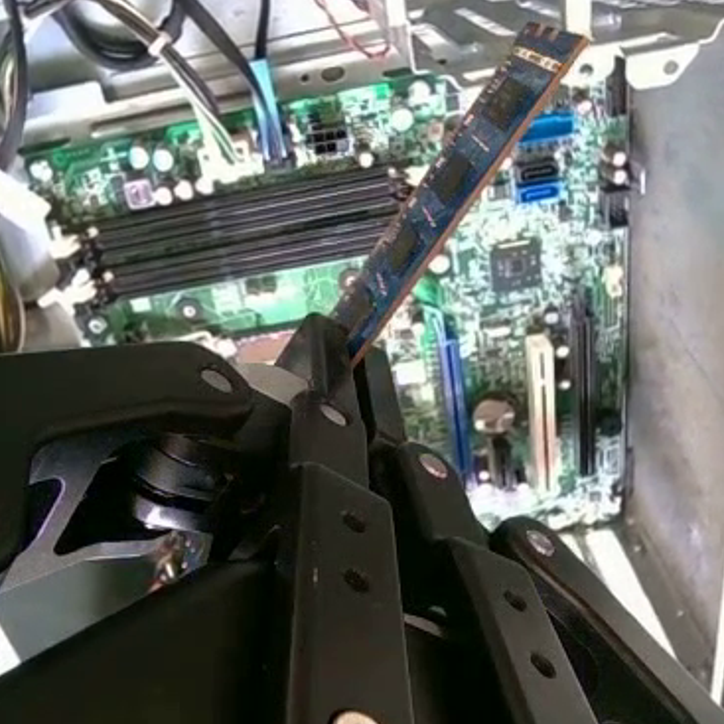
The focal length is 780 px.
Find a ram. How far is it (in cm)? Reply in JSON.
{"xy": [454, 188], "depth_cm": 14.1}
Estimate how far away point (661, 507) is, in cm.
36.5
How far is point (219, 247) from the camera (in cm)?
33.4
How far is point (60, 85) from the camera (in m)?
0.317
